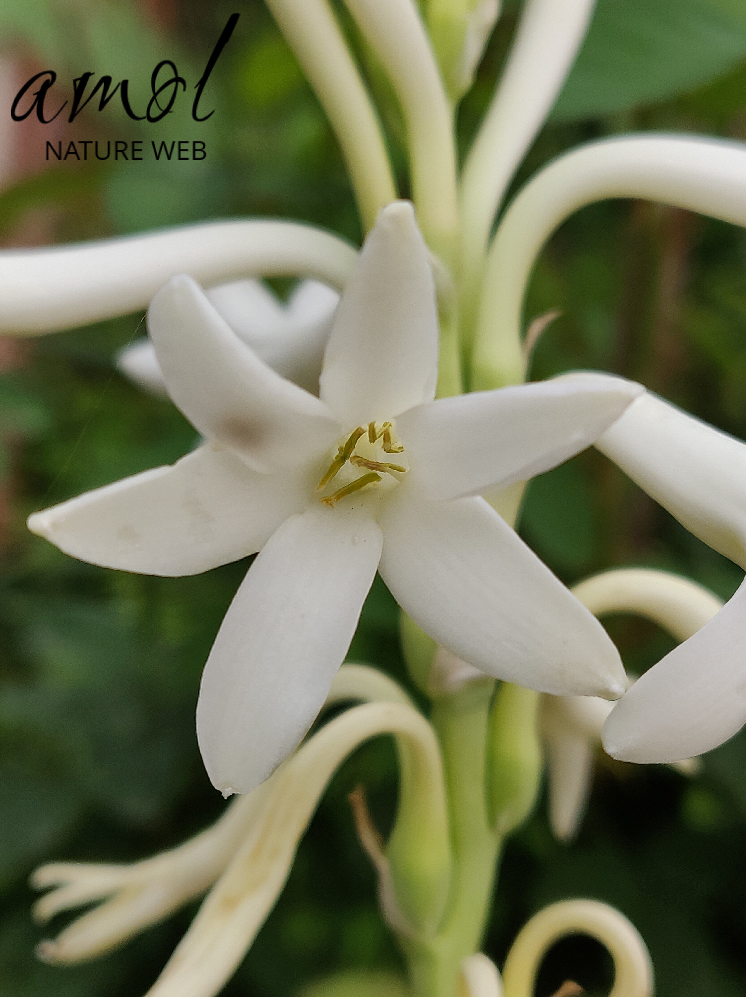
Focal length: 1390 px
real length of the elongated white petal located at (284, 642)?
19 mm.
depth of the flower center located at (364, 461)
95 mm.
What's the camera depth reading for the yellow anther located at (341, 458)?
96 mm.
